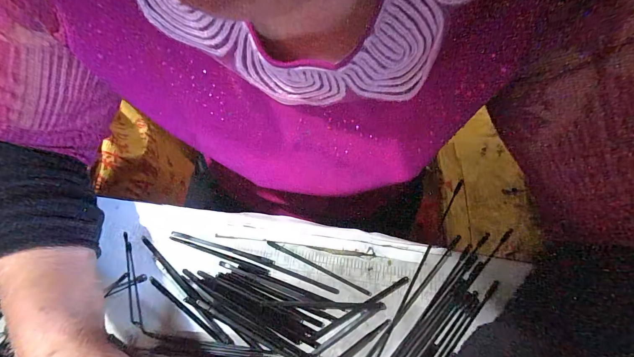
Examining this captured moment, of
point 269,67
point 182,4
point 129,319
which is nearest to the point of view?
point 182,4

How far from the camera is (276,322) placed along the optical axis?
24.8 cm

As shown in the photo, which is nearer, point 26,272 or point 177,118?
point 26,272

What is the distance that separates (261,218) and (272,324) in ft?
0.300

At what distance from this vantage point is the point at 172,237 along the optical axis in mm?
280

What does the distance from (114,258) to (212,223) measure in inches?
3.66

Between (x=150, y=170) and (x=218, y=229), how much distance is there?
42.7 centimetres

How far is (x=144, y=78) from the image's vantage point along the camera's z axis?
0.750 feet

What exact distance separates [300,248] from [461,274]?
14.0cm

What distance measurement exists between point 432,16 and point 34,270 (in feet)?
0.965

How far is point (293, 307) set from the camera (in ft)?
0.826

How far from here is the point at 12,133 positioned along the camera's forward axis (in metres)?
0.235

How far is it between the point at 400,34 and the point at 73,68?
23.4cm

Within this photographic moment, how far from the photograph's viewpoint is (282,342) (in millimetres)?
242

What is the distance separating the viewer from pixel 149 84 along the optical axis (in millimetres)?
234

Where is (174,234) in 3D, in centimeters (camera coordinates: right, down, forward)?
(-13.4, 5.3, 27.9)

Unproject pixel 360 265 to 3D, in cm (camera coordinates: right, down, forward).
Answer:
(3.8, 7.7, 26.2)

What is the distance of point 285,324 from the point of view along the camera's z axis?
9.73 inches

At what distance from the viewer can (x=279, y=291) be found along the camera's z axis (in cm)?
25.7

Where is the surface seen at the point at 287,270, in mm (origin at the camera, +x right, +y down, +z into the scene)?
(-26, 82, 264)

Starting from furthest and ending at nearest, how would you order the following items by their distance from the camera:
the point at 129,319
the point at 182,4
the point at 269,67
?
the point at 129,319 → the point at 269,67 → the point at 182,4

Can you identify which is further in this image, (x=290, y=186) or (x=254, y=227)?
(x=290, y=186)
